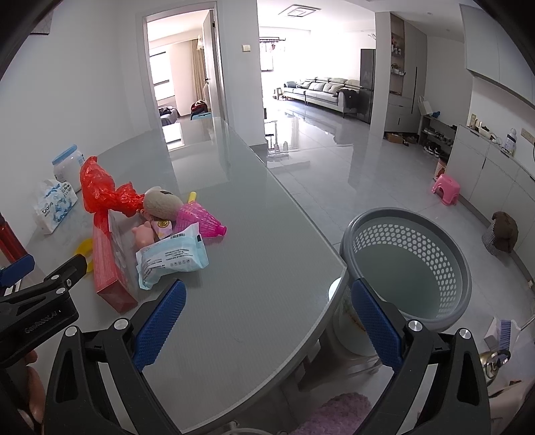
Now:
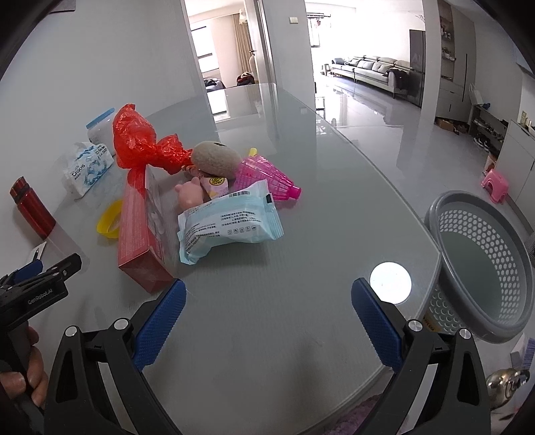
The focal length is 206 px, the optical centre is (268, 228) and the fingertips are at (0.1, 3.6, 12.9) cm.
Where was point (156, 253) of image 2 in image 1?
[122, 282]
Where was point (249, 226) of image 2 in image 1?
[184, 259]
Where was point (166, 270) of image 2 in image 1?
[130, 294]
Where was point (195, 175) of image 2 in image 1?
[147, 218]
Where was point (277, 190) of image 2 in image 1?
[207, 230]
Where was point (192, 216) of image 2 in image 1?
[146, 254]
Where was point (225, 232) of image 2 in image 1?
[168, 265]
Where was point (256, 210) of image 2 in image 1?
[190, 248]
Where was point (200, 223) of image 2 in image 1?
[151, 259]
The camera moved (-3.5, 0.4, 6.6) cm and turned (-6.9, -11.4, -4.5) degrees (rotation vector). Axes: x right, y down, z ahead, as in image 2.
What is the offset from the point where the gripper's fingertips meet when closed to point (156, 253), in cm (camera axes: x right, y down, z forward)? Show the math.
Match in image 1: (122, 282)
Lens distortion: too large to triangulate
Depth ≈ 15.4 cm
Right of the camera ≈ -9.4 cm
Down from the camera ≈ 2.1 cm
From the fingertips = (right, down, depth) − fingertips = (-9.4, 2.1, 15.4) − (0.1, 3.6, 12.9) = (-9.5, -1.5, 2.5) cm
Between the fingers? no
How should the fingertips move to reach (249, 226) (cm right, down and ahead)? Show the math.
Match in image 1: (184, 259)
Lens distortion: too large to triangulate
Depth ≈ 16.6 cm
Right of the camera = (x − centre x) × depth / focal length = (249 − 268) × 16.6 / 206 = -1.5 cm
Down from the camera = (y − centre y) × depth / focal length = (226 − 228) × 16.6 / 206 = -0.2 cm
From the fingertips = (right, down, depth) − fingertips = (-1.5, -0.2, 16.6) − (0.1, 3.6, 12.9) = (-1.6, -3.8, 3.7) cm
Between the fingers? no
